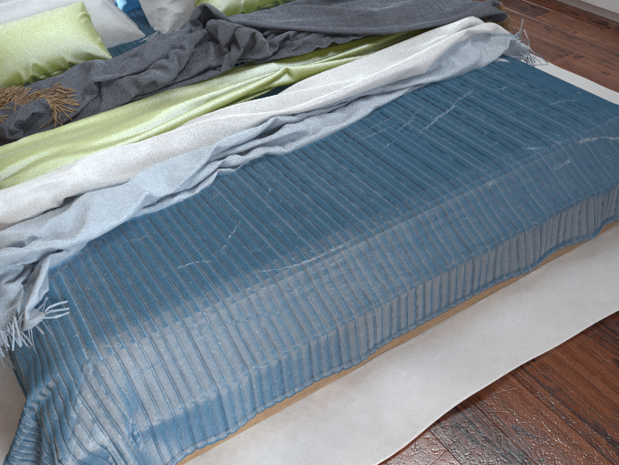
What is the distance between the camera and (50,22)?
2.85 m

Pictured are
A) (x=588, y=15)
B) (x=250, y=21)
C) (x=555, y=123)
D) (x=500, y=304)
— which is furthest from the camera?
(x=588, y=15)

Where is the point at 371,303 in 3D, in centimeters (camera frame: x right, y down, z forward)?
(15, 17, 199)

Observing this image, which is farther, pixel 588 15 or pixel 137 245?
pixel 588 15

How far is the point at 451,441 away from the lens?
6.35ft

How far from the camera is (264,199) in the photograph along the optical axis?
86.5 inches

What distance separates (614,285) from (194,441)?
47.4 inches

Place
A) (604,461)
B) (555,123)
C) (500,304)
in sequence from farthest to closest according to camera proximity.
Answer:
(555,123) → (500,304) → (604,461)

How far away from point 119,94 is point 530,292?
141cm

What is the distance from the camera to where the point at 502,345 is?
6.99 ft

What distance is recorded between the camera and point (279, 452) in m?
1.93

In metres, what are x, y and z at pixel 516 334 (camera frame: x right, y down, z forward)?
(0.53, 0.25, 2.15)

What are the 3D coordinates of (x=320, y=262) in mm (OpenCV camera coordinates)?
(27, 70, 2001)

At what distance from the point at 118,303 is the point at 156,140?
611mm

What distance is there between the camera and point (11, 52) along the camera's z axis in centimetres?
276

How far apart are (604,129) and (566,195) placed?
292 mm

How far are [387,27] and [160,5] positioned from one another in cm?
100

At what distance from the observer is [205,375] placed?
72.0 inches

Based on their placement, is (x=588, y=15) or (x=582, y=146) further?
(x=588, y=15)

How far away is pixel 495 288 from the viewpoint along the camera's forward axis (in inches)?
89.0

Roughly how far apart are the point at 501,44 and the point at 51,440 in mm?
1932

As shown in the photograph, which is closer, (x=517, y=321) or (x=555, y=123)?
(x=517, y=321)

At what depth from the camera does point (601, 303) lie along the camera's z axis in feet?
7.26
